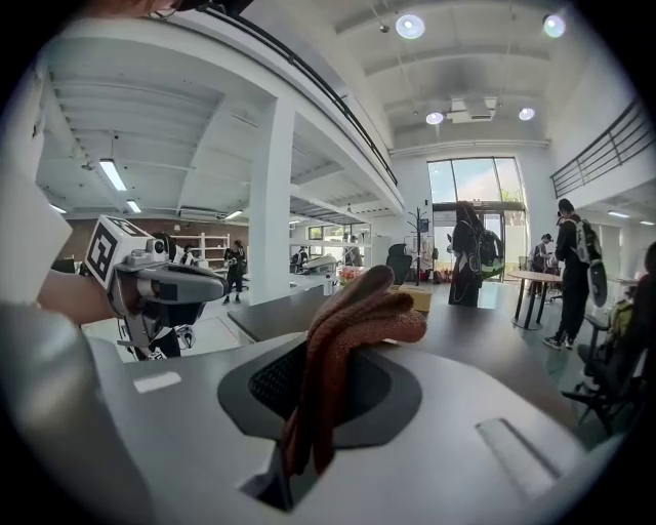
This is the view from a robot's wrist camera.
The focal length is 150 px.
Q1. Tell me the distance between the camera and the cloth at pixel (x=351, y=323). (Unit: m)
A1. 0.08

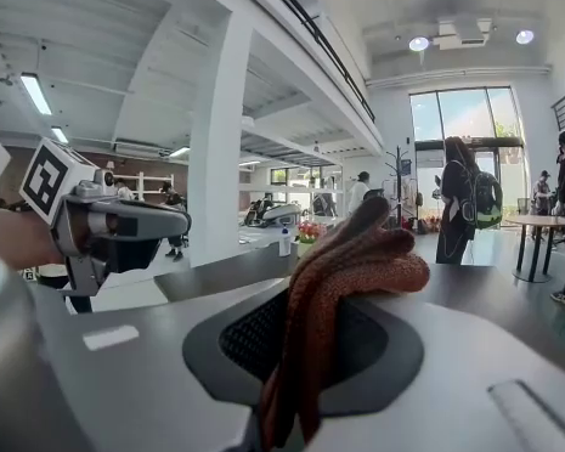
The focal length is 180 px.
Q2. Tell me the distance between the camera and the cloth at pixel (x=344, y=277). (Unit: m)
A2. 0.08

